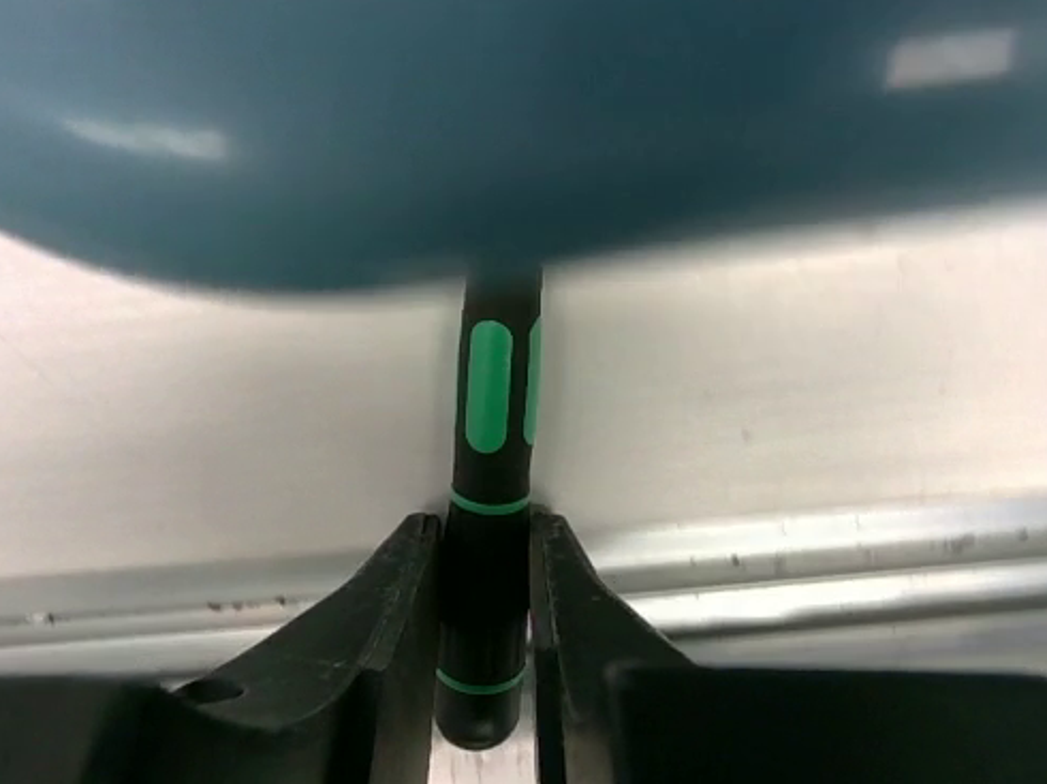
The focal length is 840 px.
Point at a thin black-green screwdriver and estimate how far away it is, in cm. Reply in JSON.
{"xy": [490, 398], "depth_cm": 12.8}
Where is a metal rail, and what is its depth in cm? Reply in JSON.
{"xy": [896, 569], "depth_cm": 16.5}
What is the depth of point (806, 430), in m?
0.150
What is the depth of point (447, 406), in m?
0.144
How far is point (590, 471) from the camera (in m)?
0.152
